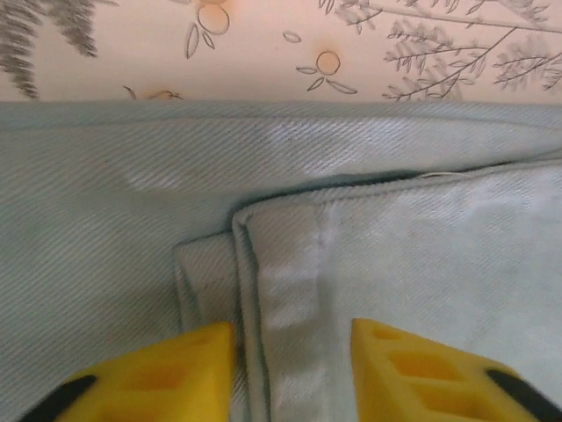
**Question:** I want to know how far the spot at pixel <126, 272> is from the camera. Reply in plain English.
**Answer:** Along the camera's viewing axis, the spot at pixel <126, 272> is 0.096 meters out.

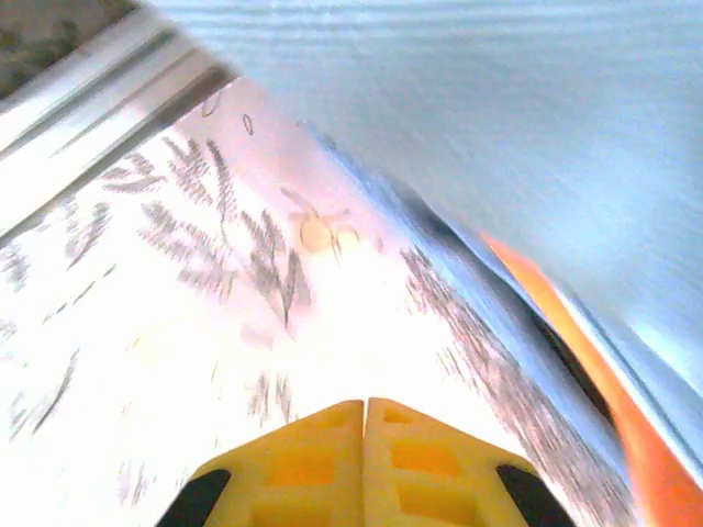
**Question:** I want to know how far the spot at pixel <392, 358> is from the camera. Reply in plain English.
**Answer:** Along the camera's viewing axis, the spot at pixel <392, 358> is 0.146 meters out.

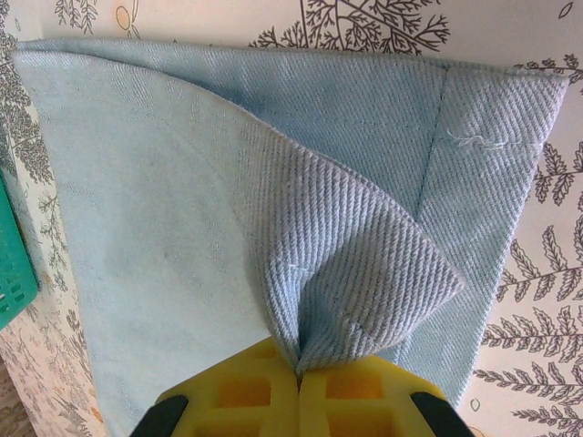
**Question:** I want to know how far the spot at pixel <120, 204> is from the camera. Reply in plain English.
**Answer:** Along the camera's viewing axis, the spot at pixel <120, 204> is 0.191 meters out.

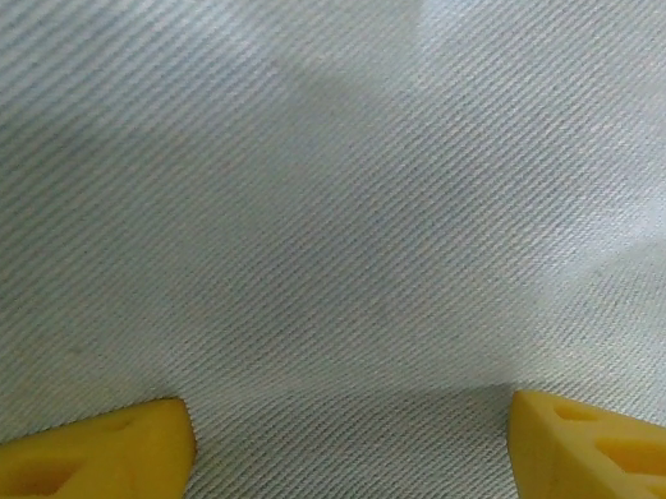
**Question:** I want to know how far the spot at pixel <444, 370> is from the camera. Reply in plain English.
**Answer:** Along the camera's viewing axis, the spot at pixel <444, 370> is 0.090 meters out.

